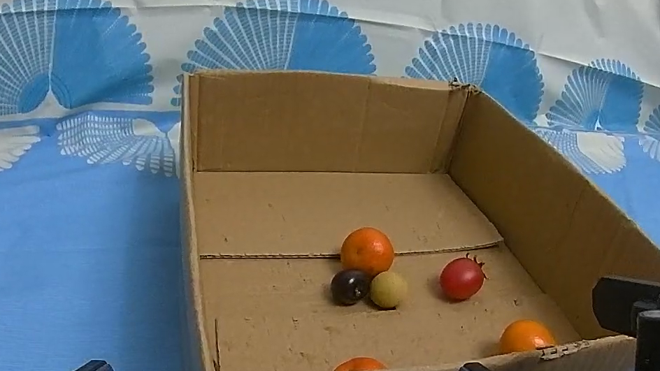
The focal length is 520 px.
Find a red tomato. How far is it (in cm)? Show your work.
Location: (462, 278)
Endpoints: (456, 258), (467, 300)
Size in the image = sqrt((467 - 456)^2 + (300 - 258)^2) = 43 px
Actual size: about 3.2 cm
Depth = focal length * actual size / size in the image = 520 * 3.2 / 43 = 38.7 cm
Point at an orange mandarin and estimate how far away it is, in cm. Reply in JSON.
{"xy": [366, 250], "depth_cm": 37.5}
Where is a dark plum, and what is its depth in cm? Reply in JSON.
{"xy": [350, 288], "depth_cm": 36.0}
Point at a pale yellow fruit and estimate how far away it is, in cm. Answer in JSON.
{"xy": [388, 291], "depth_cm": 36.1}
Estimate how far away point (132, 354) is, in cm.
34.4
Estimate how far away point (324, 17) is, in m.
0.63
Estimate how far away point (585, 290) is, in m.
0.34
